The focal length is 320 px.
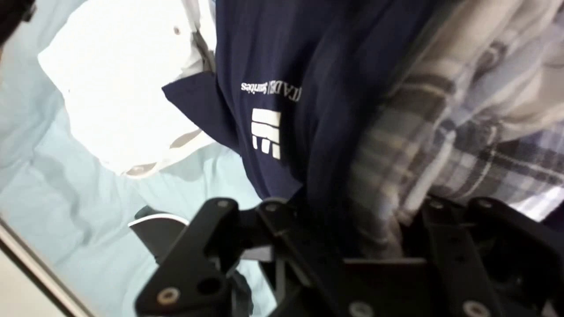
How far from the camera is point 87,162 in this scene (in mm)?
536

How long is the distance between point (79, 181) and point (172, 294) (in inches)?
23.18

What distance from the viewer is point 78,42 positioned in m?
0.368

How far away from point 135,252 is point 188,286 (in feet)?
1.998

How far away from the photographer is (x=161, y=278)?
3.44 inches

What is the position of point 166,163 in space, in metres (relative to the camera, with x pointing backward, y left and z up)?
(-0.414, 0.149, -0.005)

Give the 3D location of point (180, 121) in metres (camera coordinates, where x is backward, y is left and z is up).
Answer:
(-0.355, 0.113, 0.042)

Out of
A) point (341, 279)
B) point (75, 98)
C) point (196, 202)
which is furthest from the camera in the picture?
point (196, 202)

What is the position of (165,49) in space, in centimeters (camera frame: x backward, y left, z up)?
(-31.4, 11.4, 10.7)

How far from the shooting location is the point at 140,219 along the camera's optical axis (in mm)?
543

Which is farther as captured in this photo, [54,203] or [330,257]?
[54,203]

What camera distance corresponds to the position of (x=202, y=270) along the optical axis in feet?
0.299

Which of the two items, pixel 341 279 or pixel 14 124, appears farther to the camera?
pixel 14 124

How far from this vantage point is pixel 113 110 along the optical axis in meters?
0.375

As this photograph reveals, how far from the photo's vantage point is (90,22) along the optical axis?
0.345m

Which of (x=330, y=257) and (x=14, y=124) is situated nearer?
(x=330, y=257)

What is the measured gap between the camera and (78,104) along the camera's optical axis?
401 mm

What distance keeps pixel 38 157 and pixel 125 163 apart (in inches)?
11.75

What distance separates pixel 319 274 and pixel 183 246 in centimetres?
4.4

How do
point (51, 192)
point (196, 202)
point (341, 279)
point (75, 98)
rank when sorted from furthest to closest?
point (51, 192) → point (196, 202) → point (75, 98) → point (341, 279)

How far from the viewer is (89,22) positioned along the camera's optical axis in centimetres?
34.7

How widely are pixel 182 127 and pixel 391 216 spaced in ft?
0.956

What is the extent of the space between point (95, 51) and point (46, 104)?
0.672 feet
